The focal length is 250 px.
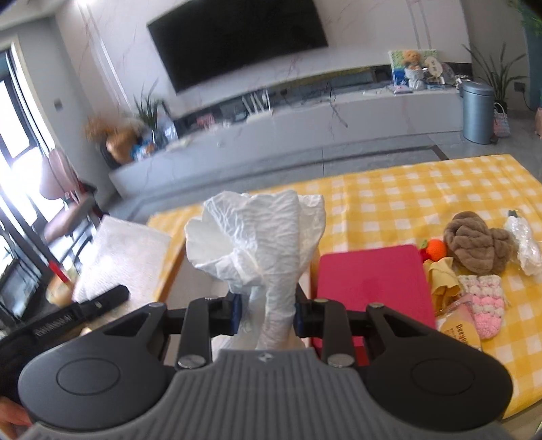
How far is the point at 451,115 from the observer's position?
1200mm

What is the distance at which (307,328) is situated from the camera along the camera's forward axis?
91 millimetres

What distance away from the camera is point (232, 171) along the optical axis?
1.743m

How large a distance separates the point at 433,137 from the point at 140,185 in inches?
91.53

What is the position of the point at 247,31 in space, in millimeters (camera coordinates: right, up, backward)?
(-120, 1237, -1240)

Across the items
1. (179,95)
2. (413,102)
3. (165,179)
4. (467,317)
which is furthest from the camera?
(165,179)

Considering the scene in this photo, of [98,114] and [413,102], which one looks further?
[98,114]

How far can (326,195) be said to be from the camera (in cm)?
52.9

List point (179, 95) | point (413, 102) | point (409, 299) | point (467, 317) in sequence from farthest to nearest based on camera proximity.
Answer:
point (179, 95) > point (413, 102) > point (467, 317) > point (409, 299)

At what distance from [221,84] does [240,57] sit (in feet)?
0.915

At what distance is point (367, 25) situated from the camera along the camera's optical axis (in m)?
1.137

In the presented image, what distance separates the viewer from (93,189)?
4.697 feet

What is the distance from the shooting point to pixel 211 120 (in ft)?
5.935

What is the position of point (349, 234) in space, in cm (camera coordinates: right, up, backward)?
(14.1, -1.1, -41.9)

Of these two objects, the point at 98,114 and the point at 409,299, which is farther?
the point at 98,114

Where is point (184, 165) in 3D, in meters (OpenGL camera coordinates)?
(-0.634, 0.486, -1.846)

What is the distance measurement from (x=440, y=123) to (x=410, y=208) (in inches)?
53.81

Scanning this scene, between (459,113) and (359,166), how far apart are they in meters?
0.865

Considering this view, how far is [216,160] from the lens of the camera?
1.779 meters

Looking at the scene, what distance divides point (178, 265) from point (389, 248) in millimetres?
268

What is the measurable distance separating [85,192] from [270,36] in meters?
1.574

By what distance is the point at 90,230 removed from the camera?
5.457 feet

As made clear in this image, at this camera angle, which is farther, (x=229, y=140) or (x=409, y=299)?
(x=229, y=140)
